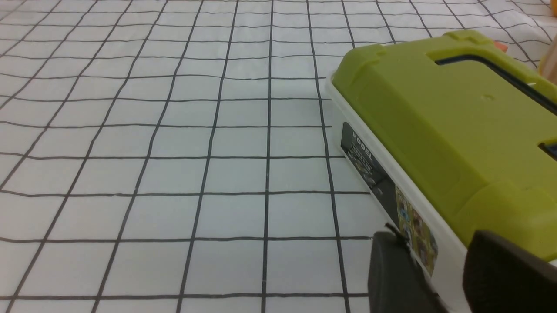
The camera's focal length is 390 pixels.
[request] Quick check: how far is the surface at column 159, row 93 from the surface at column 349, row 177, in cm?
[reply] 22.8 cm
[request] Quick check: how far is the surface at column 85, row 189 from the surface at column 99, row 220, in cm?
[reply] 3.8 cm
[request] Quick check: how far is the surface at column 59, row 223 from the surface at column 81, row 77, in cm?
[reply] 21.3 cm
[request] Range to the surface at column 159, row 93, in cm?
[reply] 42.8 cm
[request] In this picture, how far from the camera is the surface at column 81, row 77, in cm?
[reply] 44.9 cm
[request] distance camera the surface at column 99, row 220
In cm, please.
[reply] 30.6 cm
